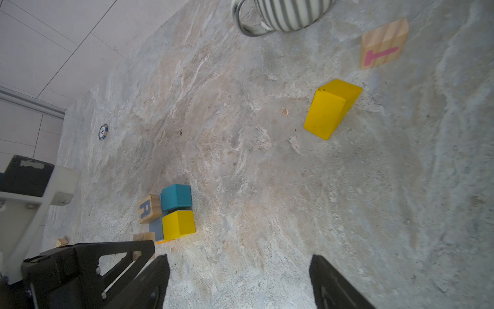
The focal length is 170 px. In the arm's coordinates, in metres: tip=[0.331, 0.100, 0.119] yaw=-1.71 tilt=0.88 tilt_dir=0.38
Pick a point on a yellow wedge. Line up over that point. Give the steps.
Yellow wedge: at (330, 109)
Where the gripper would land: (288, 242)
Error right in the image ≈ 0.057 m
Error up in the image ≈ 0.115 m
Image right, in the arm's axes = (cos(yaw), sin(yaw)) = (cos(-1.71), sin(-1.71)) = (-0.139, -0.990)
Image up, in the arm's axes = (-sin(yaw), cos(yaw)) = (0.990, -0.139)
Move = error right × image right + error up × image up = 0.057 × (-0.139, -0.990) + 0.115 × (0.990, -0.139) = (0.106, -0.072) m
Goal = tip + move = (0.331, 0.100) + (0.106, -0.072) = (0.437, 0.028) m
Length of the move = √(0.106² + (-0.072)²) = 0.128 m
Lined up before moving (within 0.02 m)? 0.128 ≥ 0.02, so no
